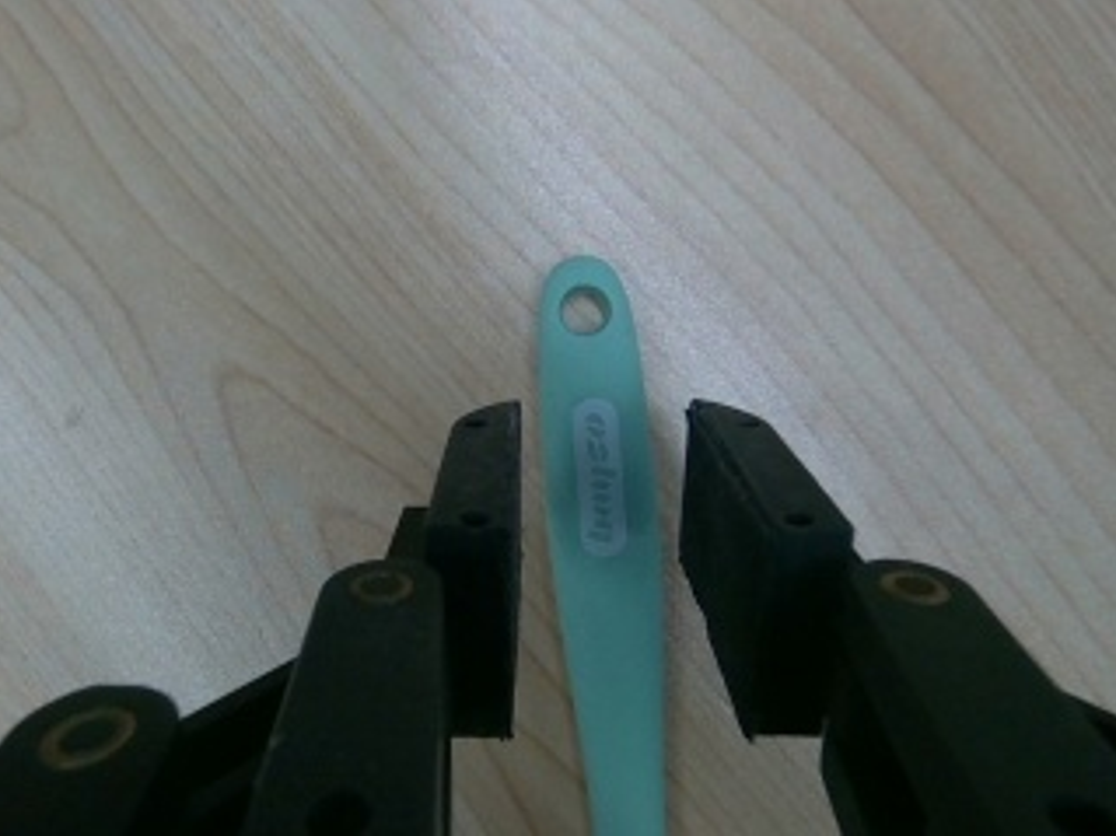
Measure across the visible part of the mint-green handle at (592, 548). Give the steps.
Physical size ≈ 1.5 cm
Edge pixels: (551, 552), (659, 543)
Size in pixels = √((659 − 551)² + (552 − 543)²) = 108 px
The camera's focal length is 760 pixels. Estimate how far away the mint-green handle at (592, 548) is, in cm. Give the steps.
Distance = focal length × physical size ÷ size in pixels = 760 × 1.5 ÷ 108 = 10.6 cm
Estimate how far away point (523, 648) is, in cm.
11.9
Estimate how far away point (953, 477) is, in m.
0.127
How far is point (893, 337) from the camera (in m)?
0.126
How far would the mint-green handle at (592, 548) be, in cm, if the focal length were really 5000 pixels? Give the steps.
Distance = focal length × physical size ÷ size in pixels = 5000 × 1.5 ÷ 108 = 69.4 cm
